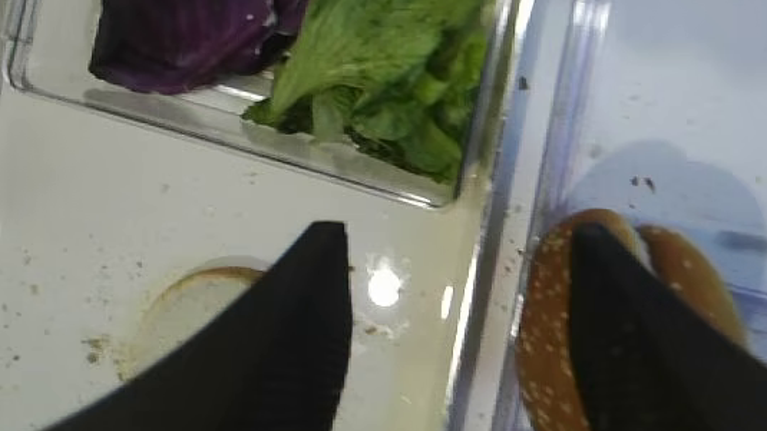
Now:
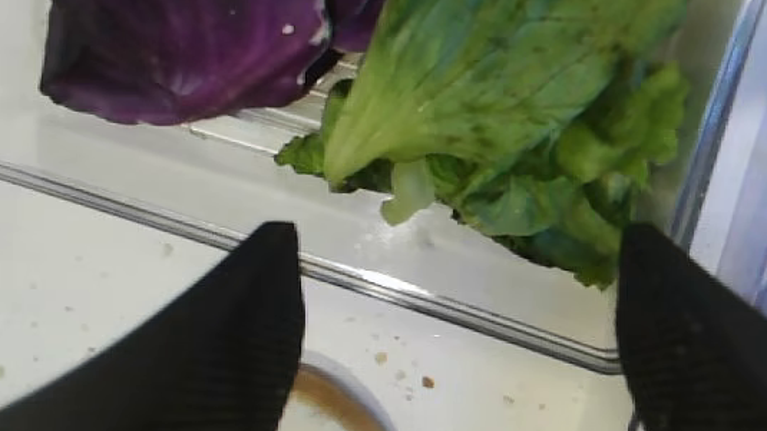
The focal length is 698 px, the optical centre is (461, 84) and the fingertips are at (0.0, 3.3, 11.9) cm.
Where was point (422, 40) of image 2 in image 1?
[331, 22]
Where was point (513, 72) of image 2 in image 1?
[384, 39]
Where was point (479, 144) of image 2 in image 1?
[362, 79]
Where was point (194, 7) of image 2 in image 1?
[194, 4]
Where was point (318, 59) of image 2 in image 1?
[268, 38]
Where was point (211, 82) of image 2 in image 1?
[202, 53]
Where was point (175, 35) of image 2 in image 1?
[181, 24]
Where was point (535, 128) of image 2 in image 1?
[396, 69]
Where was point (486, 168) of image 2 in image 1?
[366, 92]
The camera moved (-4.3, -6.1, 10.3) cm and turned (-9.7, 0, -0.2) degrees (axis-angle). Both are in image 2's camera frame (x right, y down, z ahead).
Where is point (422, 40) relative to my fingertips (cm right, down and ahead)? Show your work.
Match in image 1: (331, 22)
Lens distortion: small
With the camera's turn undone = (331, 22) rotated by (9.7, 0, 0.2) degrees = (328, -101)
Parallax in y = -101 - 40 = -141 px
Pixels from centre = -101 - 84 = -185 px
Depth = (focal length * move down - pixels from centre * move ahead) / parallax = (698 * (-6.1) - (-185) * 10.3) / (-141) = (-4257.8 - (-1905.5)) / (-141) = -2352.3 / (-141) = 16.7 cm
Right of the camera = (x - centre x) * depth / focal length = (422 - 461) * 16.7 / 698 = -0.9 cm
Down from the camera = (y - centre y) * depth / focal length = (40 - 84) * 16.7 / 698 = -1.1 cm
Offset = (right, down, depth) - fingertips = (-0.9, -1.1, 16.7) - (0.0, 3.3, 11.9) = (-0.9, -4.4, 4.8) cm
Would the fingertips close on that exact spot? no
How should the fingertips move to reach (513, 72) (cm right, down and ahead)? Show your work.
Match in image 1: (384, 39)
Lens distortion: small
With the camera's turn undone = (384, 39) rotated by (9.7, 0, 0.2) degrees = (382, -82)
Parallax in y = -82 - 72 = -154 px
Pixels from centre = -82 - 84 = -166 px
Depth = (focal length * move down - pixels from centre * move ahead) / parallax = (698 * (-6.1) - (-166) * 10.3) / (-154) = (-4257.8 - (-1709.8)) / (-154) = -2548 / (-154) = 16.5 cm
Right of the camera = (x - centre x) * depth / focal length = (513 - 461) * 16.5 / 698 = 1.2 cm
Down from the camera = (y - centre y) * depth / focal length = (72 - 84) * 16.5 / 698 = -0.3 cm
Offset = (right, down, depth) - fingertips = (1.2, -0.3, 16.5) - (0.0, 3.3, 11.9) = (1.2, -3.6, 4.6) cm
Would the fingertips close on that exact spot? no
